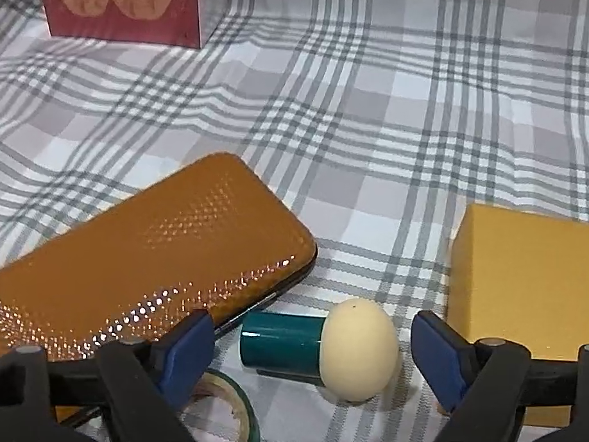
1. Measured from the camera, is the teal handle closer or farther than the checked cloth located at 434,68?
Closer.
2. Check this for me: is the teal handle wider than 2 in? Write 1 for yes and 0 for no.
0
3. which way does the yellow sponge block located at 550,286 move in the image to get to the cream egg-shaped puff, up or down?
Down.
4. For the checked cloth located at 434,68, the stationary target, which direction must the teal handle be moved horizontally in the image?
Right.
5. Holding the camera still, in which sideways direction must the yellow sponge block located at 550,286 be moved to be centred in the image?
Left.
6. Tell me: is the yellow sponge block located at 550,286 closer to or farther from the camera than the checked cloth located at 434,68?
Closer.
